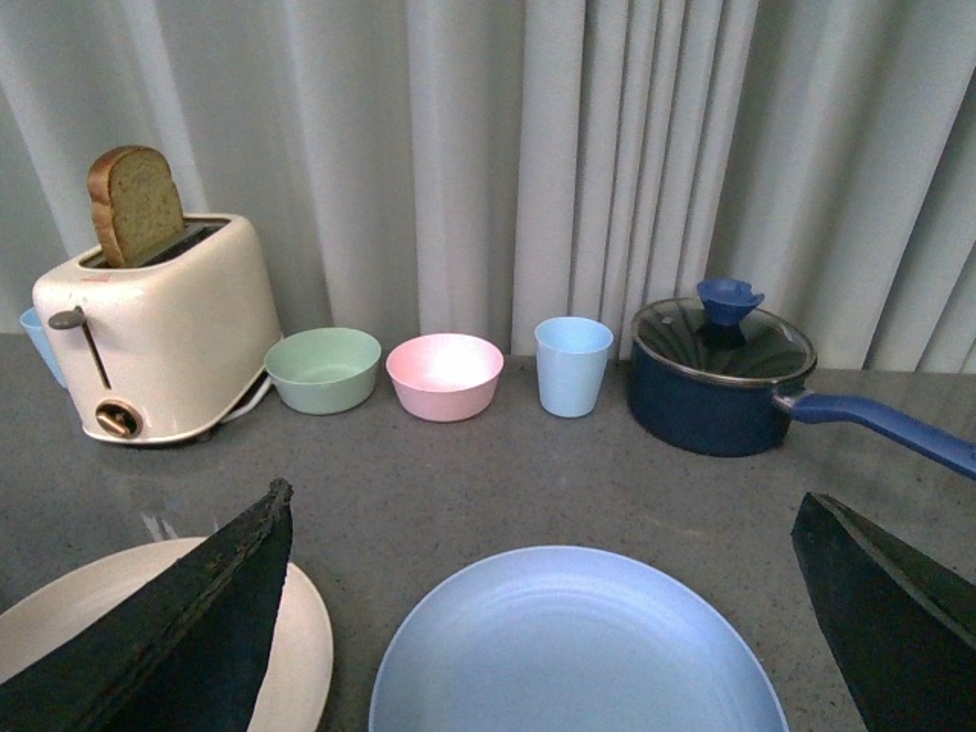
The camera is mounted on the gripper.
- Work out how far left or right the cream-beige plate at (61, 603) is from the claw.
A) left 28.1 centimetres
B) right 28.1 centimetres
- A
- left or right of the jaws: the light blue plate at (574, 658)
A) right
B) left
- A
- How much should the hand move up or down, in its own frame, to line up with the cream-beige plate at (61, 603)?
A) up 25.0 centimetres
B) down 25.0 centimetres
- B
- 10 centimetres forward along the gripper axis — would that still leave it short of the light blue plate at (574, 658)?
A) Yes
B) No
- A
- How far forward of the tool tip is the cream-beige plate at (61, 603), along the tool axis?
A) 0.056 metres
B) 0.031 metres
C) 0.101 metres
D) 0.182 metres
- D
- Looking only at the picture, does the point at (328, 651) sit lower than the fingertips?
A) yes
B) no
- A
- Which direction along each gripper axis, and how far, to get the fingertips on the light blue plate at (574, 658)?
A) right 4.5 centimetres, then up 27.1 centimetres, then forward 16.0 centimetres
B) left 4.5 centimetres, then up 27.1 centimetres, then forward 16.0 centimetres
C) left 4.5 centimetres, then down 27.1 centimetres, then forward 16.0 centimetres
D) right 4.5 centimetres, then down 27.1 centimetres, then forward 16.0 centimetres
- D
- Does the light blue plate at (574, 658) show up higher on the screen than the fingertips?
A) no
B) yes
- A
